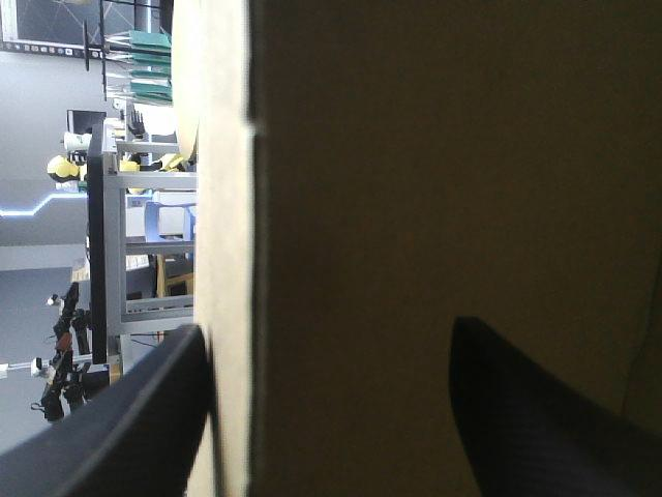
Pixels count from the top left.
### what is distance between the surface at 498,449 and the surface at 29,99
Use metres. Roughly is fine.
5.3 metres

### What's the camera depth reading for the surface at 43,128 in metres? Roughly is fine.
4.6 metres

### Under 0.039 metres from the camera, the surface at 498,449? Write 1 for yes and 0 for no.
0

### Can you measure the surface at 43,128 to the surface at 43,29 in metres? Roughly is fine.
0.8 metres

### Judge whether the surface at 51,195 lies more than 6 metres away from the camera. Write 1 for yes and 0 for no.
0

